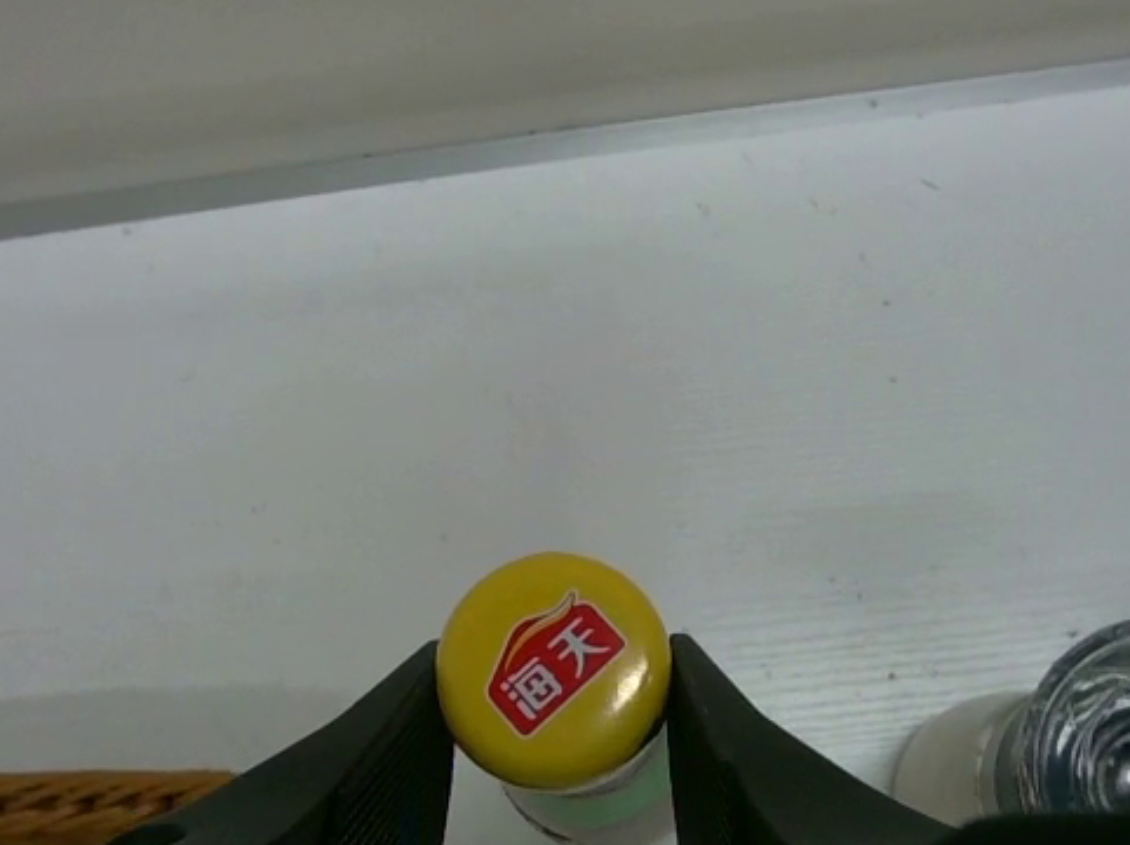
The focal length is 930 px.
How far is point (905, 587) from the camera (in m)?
0.316
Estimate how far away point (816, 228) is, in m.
0.365
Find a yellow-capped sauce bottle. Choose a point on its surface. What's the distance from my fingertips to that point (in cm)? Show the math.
Where the fingertips would meet: at (560, 660), depth ≈ 14.9 cm
Yellow-capped sauce bottle: at (553, 660), depth ≈ 12.6 cm
Ahead = object depth - fingertip depth = 12.6 - 14.9 = -2.3 cm
Right of the fingertips ≈ 0.0 cm
Down from the fingertips ≈ -0.3 cm
Total distance = √(ahead² + right² + down²) = √((-2.3)² + 0.0² + (-0.3)²) = 2.3 cm
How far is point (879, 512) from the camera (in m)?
0.326
